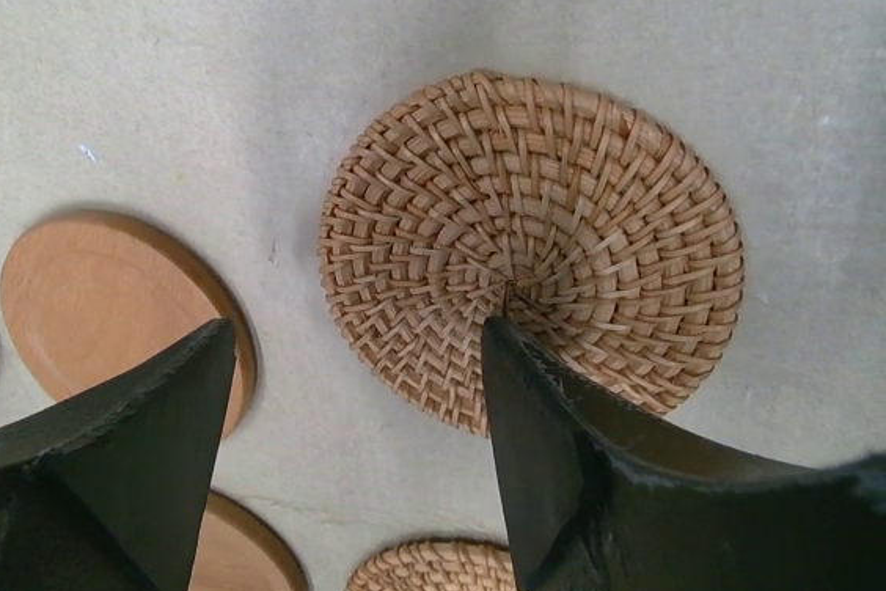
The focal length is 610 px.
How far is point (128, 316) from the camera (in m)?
0.186
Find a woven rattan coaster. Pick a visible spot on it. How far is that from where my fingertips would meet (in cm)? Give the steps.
Where the fingertips would meet: pixel (357, 331), depth ≈ 14.8 cm
Woven rattan coaster: pixel (534, 200), depth ≈ 13.4 cm
Ahead = object depth - fingertip depth = 13.4 - 14.8 = -1.4 cm
Right of the fingertips ≈ 4.0 cm
Down from the fingertips ≈ -3.1 cm
Total distance = sqrt(ahead^2 + right^2 + down^2) = sqrt((-1.4)^2 + 4.0^2 + (-3.1)^2) = 5.3 cm
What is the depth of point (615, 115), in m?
0.124
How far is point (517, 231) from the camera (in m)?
0.138
